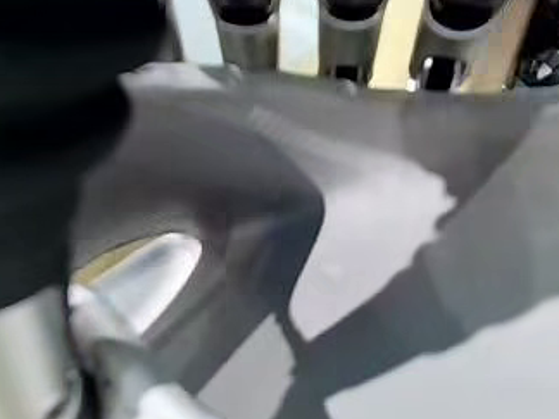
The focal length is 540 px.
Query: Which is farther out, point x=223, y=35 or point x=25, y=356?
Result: point x=223, y=35
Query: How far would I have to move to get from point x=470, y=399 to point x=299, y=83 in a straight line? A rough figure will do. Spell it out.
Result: eight centimetres
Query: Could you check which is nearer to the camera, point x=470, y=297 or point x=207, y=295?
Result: point x=470, y=297
